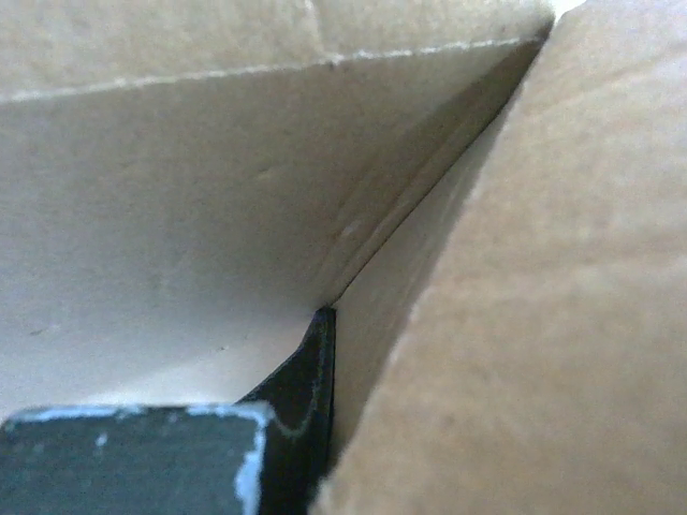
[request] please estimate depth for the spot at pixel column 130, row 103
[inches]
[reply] 2.4 in from the camera.
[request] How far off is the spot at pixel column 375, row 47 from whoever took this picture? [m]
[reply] 0.071 m from the camera.
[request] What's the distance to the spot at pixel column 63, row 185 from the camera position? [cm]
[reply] 6.8 cm.
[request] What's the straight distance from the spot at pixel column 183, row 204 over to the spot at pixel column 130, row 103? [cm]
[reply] Just about 2.2 cm.
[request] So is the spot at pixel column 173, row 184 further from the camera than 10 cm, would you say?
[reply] no
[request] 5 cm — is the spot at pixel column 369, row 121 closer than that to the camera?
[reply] no
